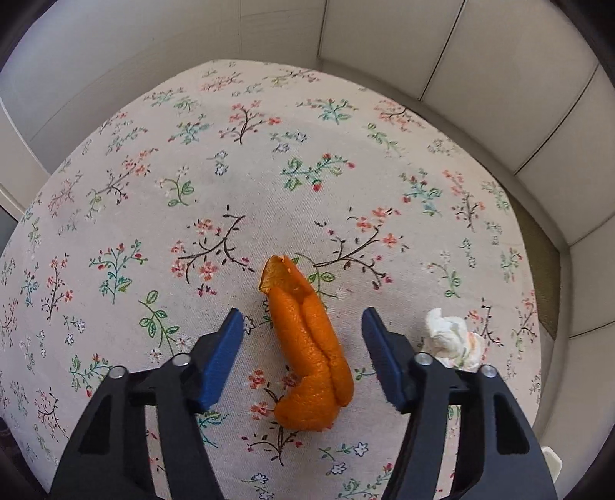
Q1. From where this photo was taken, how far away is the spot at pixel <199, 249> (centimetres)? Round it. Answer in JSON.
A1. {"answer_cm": 14}

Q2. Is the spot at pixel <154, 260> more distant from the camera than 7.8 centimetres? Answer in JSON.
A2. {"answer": true}

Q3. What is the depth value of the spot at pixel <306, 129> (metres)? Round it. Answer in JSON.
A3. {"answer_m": 0.17}

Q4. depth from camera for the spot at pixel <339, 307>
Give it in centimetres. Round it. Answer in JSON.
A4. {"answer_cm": 13}

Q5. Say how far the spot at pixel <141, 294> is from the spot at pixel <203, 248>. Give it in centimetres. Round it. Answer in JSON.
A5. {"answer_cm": 5}

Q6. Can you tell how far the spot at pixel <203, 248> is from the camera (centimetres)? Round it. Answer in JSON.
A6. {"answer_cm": 14}

